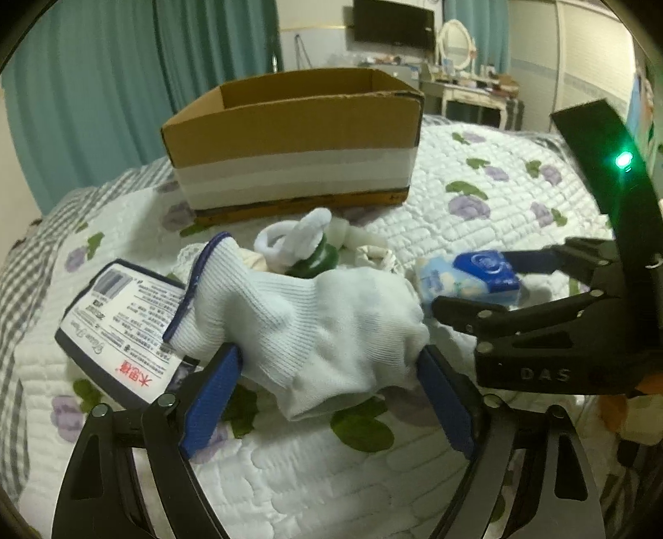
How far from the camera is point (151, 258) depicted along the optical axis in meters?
0.22

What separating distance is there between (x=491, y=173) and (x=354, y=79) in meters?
0.22

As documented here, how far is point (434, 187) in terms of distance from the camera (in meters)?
0.27

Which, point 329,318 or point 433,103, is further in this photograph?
point 433,103

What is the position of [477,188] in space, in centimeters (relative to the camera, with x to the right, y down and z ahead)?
(17.6, -9.8, 26.4)

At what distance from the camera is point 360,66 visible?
1351 millimetres

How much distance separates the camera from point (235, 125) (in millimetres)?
166

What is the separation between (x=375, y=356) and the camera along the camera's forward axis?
103 millimetres

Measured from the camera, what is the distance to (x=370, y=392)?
11.3 cm

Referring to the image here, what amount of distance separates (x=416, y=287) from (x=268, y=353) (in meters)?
0.09

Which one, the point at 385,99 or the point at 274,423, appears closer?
the point at 274,423

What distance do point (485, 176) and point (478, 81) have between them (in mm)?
2184

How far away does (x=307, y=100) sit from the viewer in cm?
16.0

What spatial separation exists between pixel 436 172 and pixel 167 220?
32.9 centimetres

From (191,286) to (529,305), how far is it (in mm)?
226

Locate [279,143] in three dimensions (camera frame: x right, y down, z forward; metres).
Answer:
(-0.041, -0.101, 0.185)

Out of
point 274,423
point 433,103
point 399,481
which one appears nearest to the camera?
point 399,481

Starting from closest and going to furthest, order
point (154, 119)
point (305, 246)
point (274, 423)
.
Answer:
point (274, 423)
point (305, 246)
point (154, 119)

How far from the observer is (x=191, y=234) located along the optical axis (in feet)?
0.79

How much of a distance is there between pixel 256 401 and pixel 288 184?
0.17 metres

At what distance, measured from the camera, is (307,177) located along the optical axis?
0.21 m

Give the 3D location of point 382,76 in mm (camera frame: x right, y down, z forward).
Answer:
(61, -228, 237)

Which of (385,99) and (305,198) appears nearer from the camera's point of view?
(385,99)
